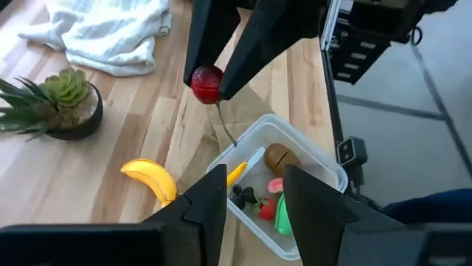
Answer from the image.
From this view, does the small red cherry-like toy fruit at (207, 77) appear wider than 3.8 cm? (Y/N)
N

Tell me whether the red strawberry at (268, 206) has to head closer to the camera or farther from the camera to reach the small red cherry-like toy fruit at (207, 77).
closer

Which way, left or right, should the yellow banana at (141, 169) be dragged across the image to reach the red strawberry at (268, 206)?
right

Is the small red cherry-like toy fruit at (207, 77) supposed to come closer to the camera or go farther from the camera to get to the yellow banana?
farther

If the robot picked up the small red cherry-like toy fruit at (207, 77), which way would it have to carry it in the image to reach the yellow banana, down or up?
down

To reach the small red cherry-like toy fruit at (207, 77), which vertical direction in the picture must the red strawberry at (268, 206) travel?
up

